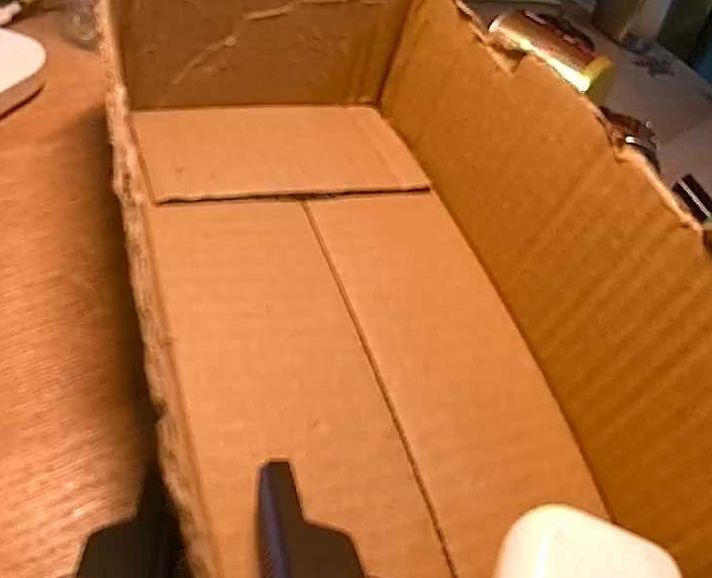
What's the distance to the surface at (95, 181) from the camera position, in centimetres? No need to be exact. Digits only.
18
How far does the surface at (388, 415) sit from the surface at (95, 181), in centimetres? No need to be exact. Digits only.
12
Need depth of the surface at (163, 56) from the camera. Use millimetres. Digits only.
199
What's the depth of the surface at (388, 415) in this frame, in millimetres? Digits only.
155
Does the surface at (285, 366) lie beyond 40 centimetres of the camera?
no
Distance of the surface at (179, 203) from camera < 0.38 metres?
yes
